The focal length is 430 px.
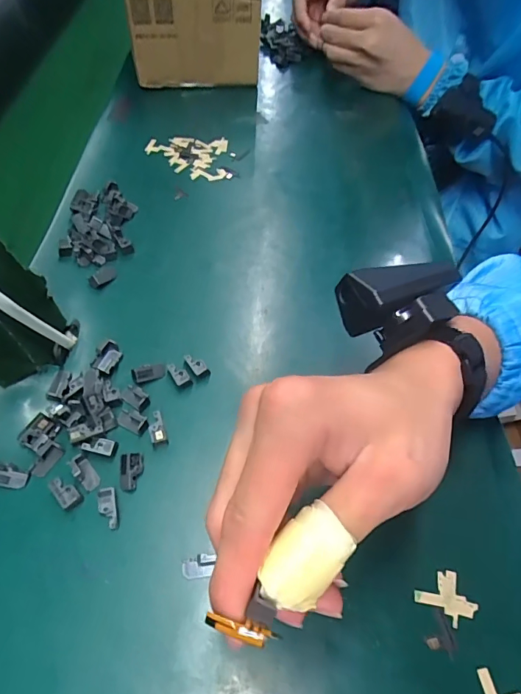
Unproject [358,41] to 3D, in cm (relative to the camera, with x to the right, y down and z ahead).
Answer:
(11.3, -35.2, 51.2)

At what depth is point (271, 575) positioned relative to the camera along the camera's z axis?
15.0 cm

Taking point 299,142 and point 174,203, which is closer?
point 174,203

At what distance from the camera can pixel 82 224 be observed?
38.5 cm

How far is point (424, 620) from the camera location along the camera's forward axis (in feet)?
0.75

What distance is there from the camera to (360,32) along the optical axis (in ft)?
1.65

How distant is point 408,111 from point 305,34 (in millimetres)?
184

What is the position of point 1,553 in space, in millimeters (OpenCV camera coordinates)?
(-143, 114, 236)

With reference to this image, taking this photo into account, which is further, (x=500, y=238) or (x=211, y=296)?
(x=500, y=238)

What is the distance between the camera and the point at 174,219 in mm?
409

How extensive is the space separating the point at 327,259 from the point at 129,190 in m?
0.20

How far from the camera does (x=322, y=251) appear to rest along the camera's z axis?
394 mm

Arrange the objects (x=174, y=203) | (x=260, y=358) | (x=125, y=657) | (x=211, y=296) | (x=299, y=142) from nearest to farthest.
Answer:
(x=125, y=657) → (x=260, y=358) → (x=211, y=296) → (x=174, y=203) → (x=299, y=142)

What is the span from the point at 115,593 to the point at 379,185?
1.354ft

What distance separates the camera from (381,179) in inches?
17.62

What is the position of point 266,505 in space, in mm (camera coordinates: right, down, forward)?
(2, 55, 150)

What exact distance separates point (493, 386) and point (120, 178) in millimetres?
376

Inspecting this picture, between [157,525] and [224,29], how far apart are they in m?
0.54

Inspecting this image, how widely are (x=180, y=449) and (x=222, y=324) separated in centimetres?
10.8

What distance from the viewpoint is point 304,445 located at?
0.16 m

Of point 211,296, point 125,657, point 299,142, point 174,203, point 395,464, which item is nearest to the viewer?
point 395,464

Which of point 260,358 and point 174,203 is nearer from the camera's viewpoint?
point 260,358

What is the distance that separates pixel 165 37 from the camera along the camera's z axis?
20.04 inches
